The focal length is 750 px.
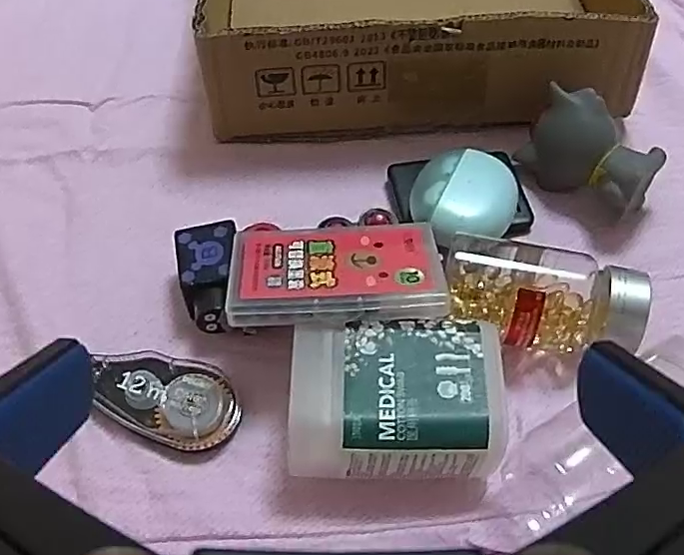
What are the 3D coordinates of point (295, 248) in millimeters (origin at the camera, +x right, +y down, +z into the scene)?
(-20, -13, 320)

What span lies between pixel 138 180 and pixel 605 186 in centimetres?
24.9

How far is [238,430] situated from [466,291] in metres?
0.114

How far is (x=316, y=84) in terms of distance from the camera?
0.384 metres

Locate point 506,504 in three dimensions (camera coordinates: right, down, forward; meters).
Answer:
(0.067, 0.095, 0.293)

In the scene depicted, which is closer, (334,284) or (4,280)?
(334,284)

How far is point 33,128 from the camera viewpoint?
424mm

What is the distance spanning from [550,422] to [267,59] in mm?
225

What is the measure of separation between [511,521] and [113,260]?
0.228m

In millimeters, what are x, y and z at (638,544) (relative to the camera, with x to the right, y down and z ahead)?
(29, 27, 66)

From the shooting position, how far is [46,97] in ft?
1.446

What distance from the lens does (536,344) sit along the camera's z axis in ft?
1.045

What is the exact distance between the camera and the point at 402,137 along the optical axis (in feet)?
1.379

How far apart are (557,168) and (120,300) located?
0.766 ft

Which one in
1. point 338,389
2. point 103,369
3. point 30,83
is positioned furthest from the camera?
point 30,83

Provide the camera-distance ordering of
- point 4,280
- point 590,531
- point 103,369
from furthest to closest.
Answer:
point 4,280 → point 103,369 → point 590,531

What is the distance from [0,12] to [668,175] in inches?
19.09

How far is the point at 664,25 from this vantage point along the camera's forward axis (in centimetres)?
48.9

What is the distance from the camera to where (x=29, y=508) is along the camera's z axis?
0.233 feet

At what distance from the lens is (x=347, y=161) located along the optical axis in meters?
0.408

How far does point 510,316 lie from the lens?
31.0cm

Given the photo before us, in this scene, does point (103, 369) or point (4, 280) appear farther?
point (4, 280)

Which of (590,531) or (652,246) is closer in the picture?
(590,531)
